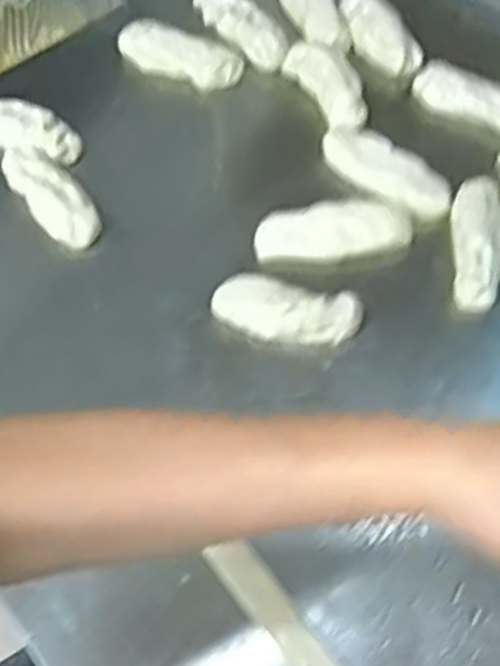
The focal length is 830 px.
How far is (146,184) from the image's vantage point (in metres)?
1.25

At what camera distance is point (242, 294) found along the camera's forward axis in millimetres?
689

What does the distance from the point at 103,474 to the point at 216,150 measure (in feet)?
3.06

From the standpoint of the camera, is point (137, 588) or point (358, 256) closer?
point (137, 588)

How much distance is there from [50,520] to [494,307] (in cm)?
49.5

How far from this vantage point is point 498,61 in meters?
0.91

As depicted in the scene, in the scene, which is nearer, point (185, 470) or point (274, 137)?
point (185, 470)

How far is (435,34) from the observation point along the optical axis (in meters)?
0.93

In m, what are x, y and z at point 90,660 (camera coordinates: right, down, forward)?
(-0.112, 0.231, 0.562)

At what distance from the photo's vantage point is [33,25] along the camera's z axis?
1367mm

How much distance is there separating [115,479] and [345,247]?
0.43 meters

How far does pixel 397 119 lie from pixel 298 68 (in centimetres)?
10.6

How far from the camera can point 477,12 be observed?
0.90 m

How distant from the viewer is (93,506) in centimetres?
32.8

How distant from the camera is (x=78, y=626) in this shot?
0.57 m

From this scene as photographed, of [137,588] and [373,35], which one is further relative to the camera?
[373,35]

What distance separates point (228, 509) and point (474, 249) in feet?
1.45

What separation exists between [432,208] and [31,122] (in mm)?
364

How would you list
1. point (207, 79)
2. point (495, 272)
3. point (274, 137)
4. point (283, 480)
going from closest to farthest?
point (283, 480), point (495, 272), point (207, 79), point (274, 137)

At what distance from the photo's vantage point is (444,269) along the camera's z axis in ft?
2.38

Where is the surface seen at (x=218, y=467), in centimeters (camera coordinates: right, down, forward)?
(-1.3, 5.4, 32.6)

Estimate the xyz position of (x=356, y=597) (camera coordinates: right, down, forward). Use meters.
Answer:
(0.078, 0.195, 0.594)

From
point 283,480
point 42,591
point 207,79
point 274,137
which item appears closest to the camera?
point 283,480
